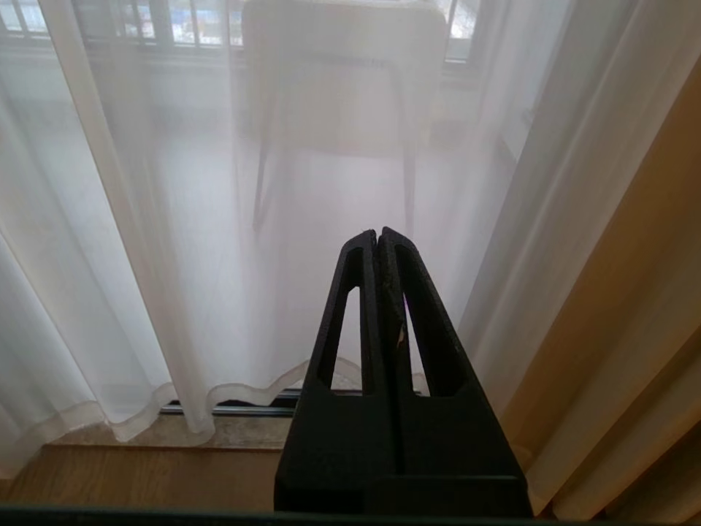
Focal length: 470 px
Going by depth from the camera, is the curtains at (88, 218) the nearer one relative to the spot at pixel (426, 48)? -> no
The spot at pixel (163, 492) vs the chair at (337, 80): is the first one farther from the camera? -> yes
Say the depth of the spot at pixel (9, 136). -> 0.591 meters
Camera-to-spot at pixel (450, 205) range? -> 0.759 meters
Find the depth of the spot at pixel (576, 457). -> 0.822 meters
